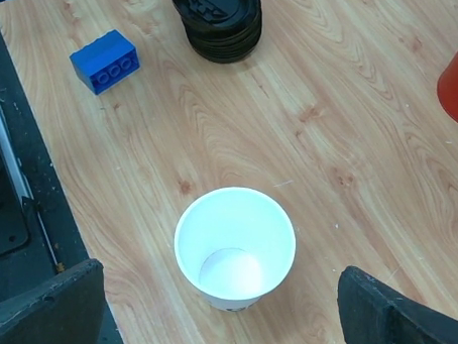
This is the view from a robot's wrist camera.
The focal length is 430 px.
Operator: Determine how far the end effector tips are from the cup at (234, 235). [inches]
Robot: 9.7 in
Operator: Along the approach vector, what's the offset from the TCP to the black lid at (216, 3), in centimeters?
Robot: 41.3 cm
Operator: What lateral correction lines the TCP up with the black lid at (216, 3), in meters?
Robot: 0.020 m to the left
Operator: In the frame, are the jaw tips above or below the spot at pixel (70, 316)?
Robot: above
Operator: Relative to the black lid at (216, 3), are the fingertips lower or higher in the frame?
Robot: lower
